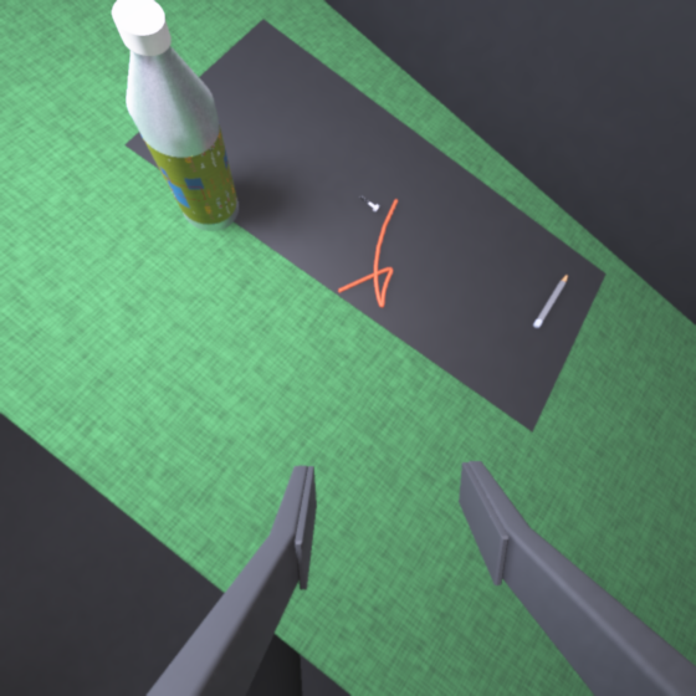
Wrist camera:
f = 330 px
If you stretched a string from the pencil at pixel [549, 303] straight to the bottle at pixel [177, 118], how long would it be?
about 0.483 m

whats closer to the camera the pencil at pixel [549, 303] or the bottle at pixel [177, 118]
the bottle

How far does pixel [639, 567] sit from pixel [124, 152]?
about 0.838 m

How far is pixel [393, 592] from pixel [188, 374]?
about 0.336 m

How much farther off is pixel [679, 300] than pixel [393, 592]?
about 0.382 m

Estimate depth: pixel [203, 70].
about 0.441 m

